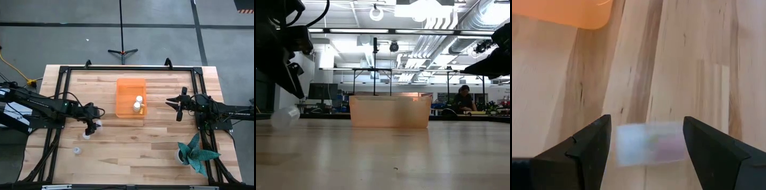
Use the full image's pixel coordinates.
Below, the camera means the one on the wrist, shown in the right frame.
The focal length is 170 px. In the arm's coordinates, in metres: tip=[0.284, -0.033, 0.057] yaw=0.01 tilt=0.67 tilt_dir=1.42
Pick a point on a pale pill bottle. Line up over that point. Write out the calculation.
Pale pill bottle: at (650, 144)
Going straight down, the gripper lands at: (635, 134)
Gap right in the picture ≈ 0.015 m
Gap up in the picture ≈ -0.008 m
Picture right, in the arm's axes = (cos(yaw), sin(yaw)) = (cos(0.01), sin(0.01)) = (1.000, 0.010)
Picture up, in the arm's axes = (-sin(yaw), cos(yaw)) = (-0.010, 1.000)
Move = gap right × picture right + gap up × picture up = 0.015 × (1.000, 0.010) + (-0.008) × (-0.010, 1.000) = (0.015, -0.008) m
New position = tip + move = (0.284, -0.033) + (0.015, -0.008) = (0.299, -0.041) m
Length of the move = √(0.015² + (-0.008)²) = 0.017 m
Lined up already (within 0.02 m)? 0.017 < 0.02, so yes
